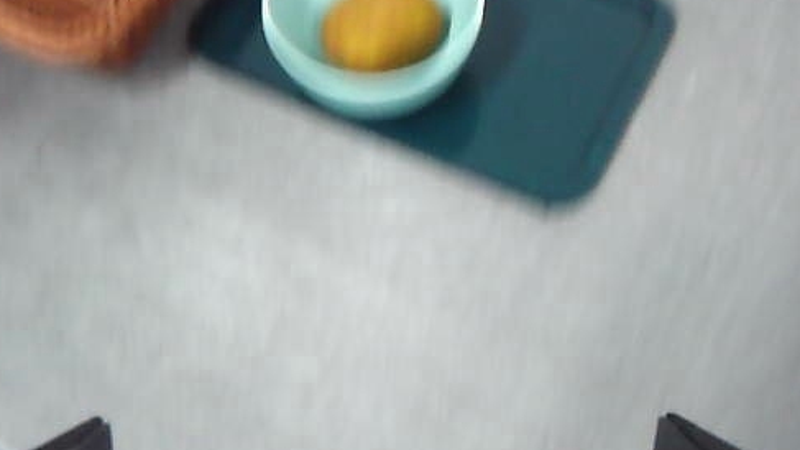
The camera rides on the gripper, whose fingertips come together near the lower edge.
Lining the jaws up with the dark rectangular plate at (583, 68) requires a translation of 11.8 cm to the right and 2.1 cm up.
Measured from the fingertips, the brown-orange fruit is 31.7 cm away.
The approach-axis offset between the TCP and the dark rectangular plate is 34.4 cm.
